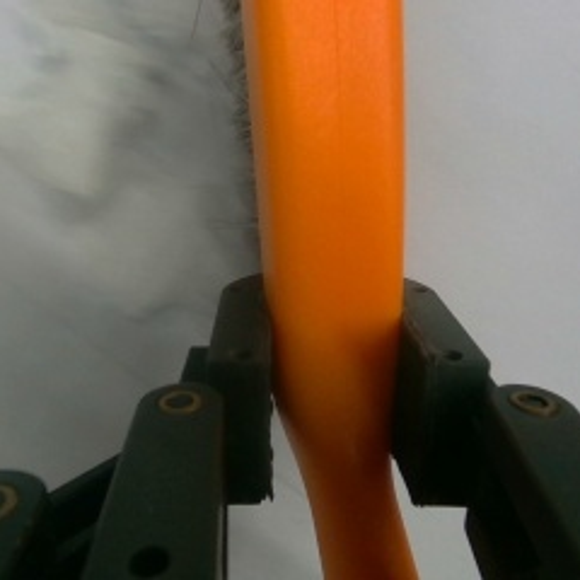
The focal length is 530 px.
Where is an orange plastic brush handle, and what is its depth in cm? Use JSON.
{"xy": [322, 42], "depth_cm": 7.5}
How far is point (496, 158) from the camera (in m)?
0.16
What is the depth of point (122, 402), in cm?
14.7
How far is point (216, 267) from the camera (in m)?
0.15
